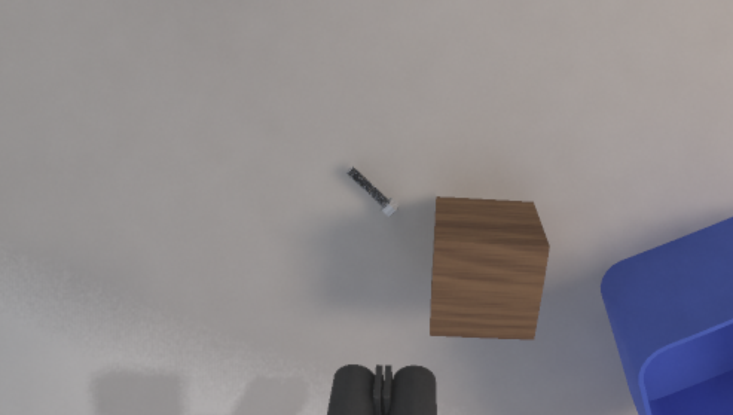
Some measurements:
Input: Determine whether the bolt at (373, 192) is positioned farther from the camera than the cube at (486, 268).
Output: Yes
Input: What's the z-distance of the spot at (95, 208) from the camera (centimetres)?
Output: About 29.5 centimetres from the camera.
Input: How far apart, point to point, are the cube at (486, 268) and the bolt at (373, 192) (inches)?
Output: The distance is about 2.6 inches.
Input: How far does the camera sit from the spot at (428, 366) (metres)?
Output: Roughly 0.309 metres from the viewpoint.
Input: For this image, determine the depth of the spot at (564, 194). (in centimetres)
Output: It's roughly 25.9 centimetres from the lens.
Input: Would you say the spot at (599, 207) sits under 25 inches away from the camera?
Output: Yes
